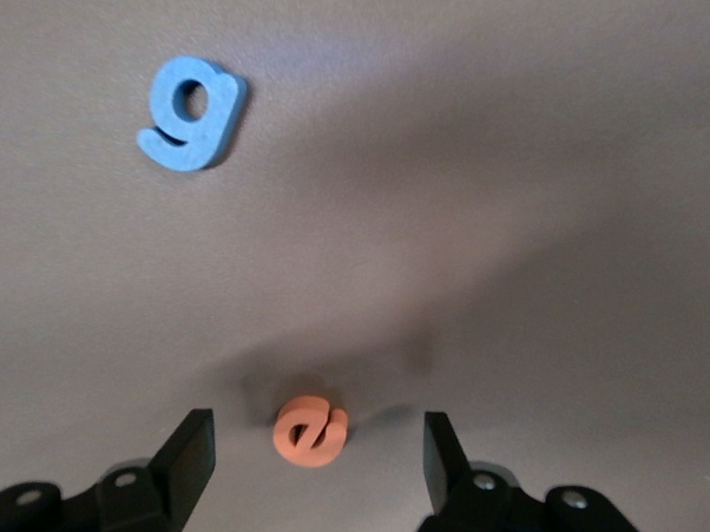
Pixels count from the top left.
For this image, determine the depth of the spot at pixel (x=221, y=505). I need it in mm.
186
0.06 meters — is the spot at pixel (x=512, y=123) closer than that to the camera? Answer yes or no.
No
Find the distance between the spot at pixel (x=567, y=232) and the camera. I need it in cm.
14.6
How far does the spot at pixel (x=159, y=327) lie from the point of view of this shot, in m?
0.162
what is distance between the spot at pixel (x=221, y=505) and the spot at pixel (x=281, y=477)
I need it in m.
0.030
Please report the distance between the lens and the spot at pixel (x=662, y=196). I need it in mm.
141
